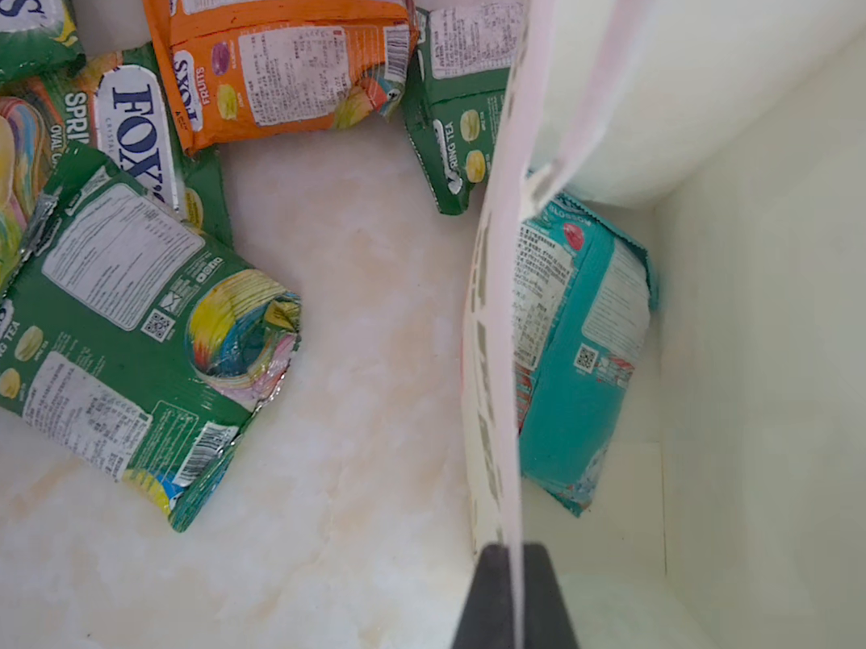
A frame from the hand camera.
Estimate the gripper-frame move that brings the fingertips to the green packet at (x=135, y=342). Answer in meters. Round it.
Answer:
left by 0.19 m; down by 0.07 m; forward by 0.17 m
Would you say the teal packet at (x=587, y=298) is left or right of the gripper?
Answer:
right
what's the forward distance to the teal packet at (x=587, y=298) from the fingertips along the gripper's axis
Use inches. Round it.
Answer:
about 7 in
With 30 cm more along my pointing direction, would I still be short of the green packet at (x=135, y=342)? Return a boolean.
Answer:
false
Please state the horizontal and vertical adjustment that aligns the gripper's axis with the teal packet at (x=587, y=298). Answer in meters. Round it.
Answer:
right by 0.04 m; down by 0.05 m
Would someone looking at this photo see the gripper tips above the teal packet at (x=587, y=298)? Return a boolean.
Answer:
false
